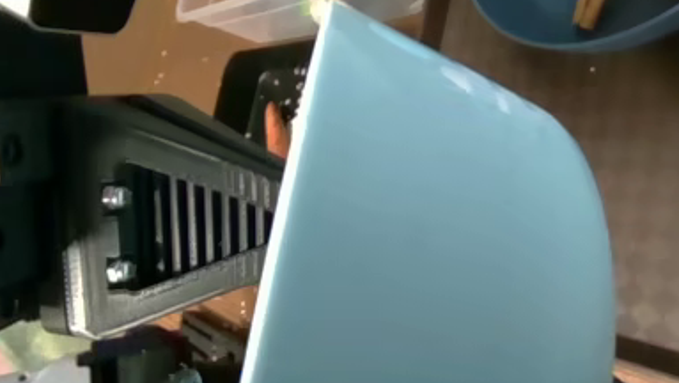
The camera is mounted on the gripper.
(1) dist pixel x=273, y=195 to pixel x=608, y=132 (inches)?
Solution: 9.5 in
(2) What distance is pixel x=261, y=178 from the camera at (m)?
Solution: 0.159 m
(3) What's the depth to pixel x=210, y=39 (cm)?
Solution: 81.1 cm
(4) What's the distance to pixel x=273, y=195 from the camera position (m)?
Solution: 0.159 m
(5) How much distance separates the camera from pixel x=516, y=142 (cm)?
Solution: 7.5 cm
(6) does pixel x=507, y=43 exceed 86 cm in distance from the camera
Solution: nope
